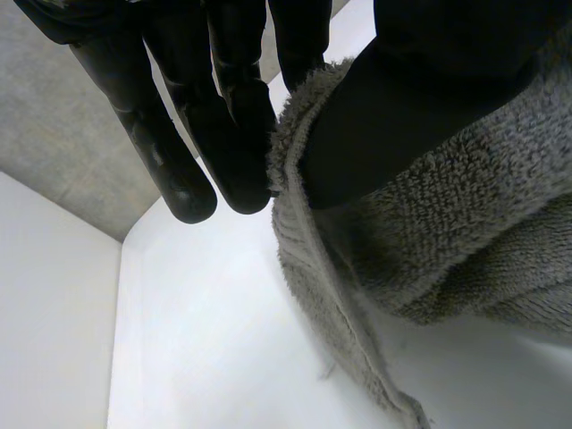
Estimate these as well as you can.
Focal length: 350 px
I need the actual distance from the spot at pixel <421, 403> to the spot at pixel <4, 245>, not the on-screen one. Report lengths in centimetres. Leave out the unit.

55.4

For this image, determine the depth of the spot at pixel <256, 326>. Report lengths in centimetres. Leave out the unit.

31.1

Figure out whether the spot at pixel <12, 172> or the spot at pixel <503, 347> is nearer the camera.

spot at pixel <503, 347>

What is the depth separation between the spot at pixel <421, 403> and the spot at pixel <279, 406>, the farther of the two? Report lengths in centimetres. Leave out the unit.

5.2

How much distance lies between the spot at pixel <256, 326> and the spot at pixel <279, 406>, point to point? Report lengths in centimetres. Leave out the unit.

7.7

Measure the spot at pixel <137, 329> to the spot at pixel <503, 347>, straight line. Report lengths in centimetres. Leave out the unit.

42.0

